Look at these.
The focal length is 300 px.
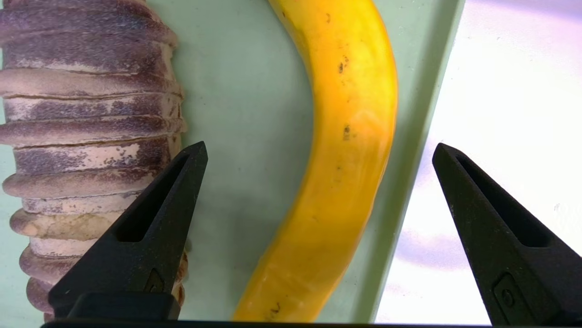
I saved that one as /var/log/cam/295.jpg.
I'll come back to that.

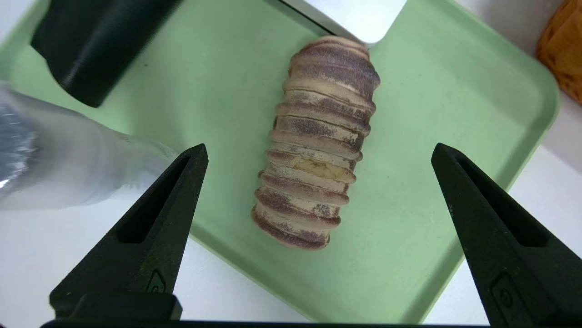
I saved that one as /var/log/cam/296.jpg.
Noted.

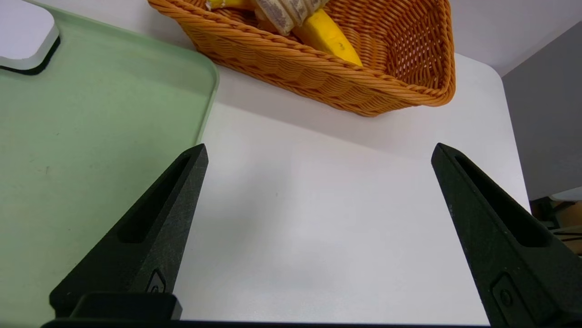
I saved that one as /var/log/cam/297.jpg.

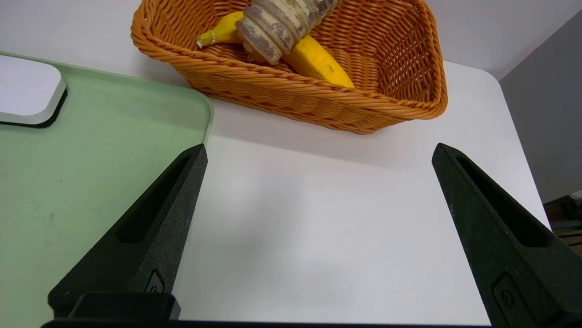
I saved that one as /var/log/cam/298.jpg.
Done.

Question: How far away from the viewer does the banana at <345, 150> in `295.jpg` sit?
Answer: ~0.107 metres

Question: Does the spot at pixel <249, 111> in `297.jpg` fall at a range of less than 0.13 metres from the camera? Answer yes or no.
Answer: no

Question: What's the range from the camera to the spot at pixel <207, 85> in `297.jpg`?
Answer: ~0.306 metres

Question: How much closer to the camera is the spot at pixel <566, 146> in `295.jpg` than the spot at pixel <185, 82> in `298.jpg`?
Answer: 0.198 metres

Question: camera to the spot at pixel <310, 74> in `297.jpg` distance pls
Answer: ~0.280 metres

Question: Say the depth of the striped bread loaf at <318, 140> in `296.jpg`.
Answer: ~0.192 metres

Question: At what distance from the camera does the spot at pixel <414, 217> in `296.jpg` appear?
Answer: ~0.233 metres

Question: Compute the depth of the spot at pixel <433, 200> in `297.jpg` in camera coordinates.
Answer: ~0.329 metres

